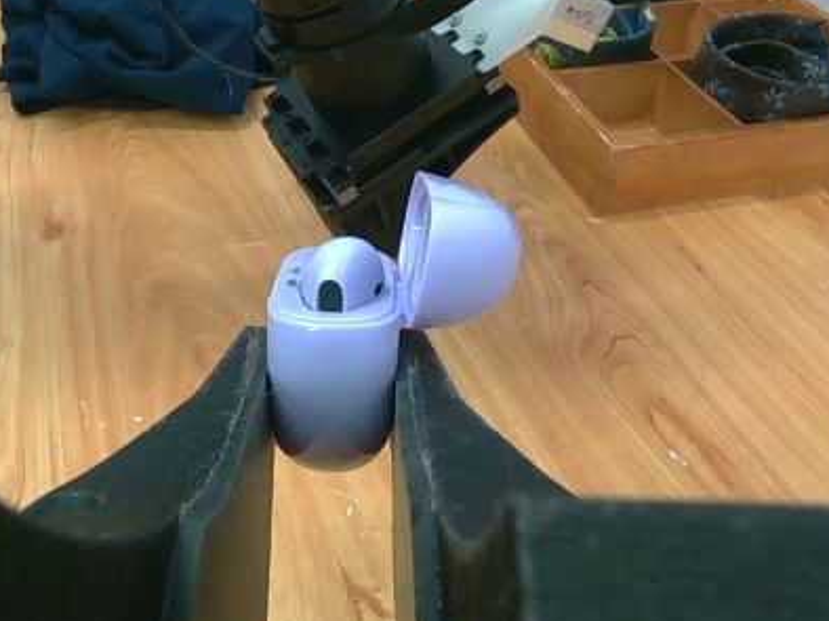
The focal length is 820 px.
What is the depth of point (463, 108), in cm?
35.8
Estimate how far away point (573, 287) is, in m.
0.431
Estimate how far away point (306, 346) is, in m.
0.116
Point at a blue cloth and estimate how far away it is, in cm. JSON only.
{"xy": [89, 41], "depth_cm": 52.1}
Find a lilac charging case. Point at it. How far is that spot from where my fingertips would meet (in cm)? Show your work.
Where the fingertips would meet: at (339, 348), depth: about 14.9 cm
Lilac charging case: at (331, 361), depth: about 11.6 cm
Ahead = object depth - fingertip depth = 11.6 - 14.9 = -3.3 cm
Right of the fingertips: about 0.0 cm
Down from the fingertips: about -0.3 cm
Total distance = sqrt(ahead^2 + right^2 + down^2) = sqrt((-3.3)^2 + 0.0^2 + (-0.3)^2) = 3.3 cm
